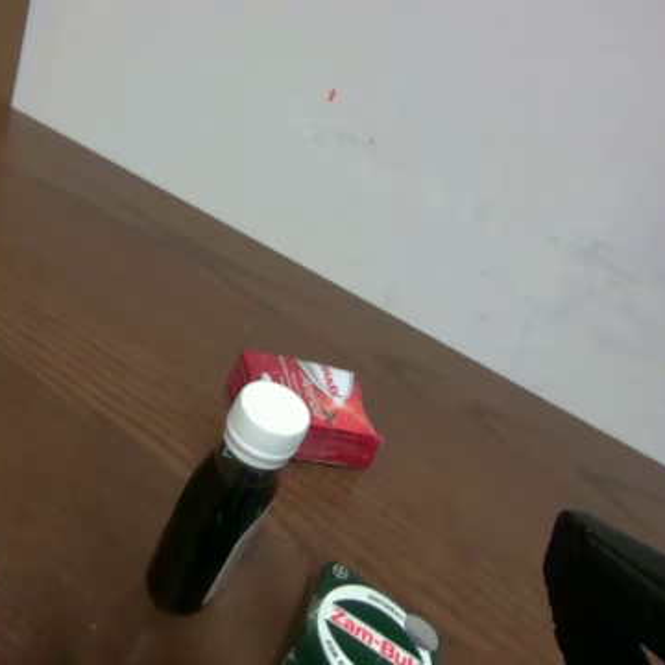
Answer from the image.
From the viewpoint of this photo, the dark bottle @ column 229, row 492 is 22.9 cm away.
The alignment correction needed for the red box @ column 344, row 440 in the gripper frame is 6.0 cm to the right and 15.3 cm down.
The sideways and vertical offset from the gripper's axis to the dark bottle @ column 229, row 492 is 0.6 cm to the left and 8.3 cm down.
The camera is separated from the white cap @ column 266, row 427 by 21.7 cm.
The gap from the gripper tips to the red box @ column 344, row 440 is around 28.9 cm.
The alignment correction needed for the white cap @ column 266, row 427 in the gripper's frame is 0.7 cm to the right and 5.3 cm down.
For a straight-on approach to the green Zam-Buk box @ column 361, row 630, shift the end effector 5.0 cm to the right and 16.1 cm down.
